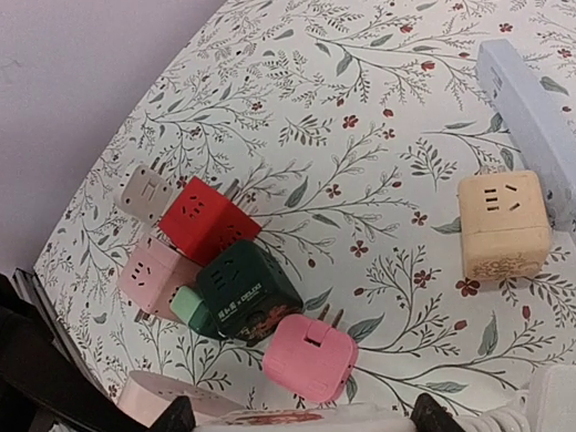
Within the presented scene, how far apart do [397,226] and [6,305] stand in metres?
0.269

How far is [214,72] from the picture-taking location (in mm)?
518

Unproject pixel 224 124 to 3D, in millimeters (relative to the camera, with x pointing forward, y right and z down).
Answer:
(451, -78, -112)

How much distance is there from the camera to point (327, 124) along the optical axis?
37.7 cm

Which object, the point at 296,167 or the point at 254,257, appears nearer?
the point at 254,257

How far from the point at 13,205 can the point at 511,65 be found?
702 mm

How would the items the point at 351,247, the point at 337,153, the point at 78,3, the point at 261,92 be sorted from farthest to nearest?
the point at 78,3 → the point at 261,92 → the point at 337,153 → the point at 351,247

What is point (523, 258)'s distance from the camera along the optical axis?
0.200 meters

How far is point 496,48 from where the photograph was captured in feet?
0.898

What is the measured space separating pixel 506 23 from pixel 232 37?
40.0 centimetres

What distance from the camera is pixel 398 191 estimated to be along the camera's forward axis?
0.310m

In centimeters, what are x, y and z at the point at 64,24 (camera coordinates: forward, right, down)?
(48.1, -36.0, -30.6)

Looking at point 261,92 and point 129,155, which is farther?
point 129,155

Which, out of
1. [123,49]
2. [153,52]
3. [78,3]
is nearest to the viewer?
[78,3]

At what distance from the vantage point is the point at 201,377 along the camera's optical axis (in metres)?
0.313

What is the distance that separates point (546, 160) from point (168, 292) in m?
0.317

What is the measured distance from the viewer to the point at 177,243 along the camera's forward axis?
1.023ft

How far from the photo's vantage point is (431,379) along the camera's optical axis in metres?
0.234

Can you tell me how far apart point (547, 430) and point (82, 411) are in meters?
0.205

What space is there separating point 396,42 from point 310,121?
14.0cm

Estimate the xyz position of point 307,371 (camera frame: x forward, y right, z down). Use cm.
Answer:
(26.0, 1.4, 11.3)

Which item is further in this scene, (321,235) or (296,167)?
(296,167)

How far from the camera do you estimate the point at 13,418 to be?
9.4cm
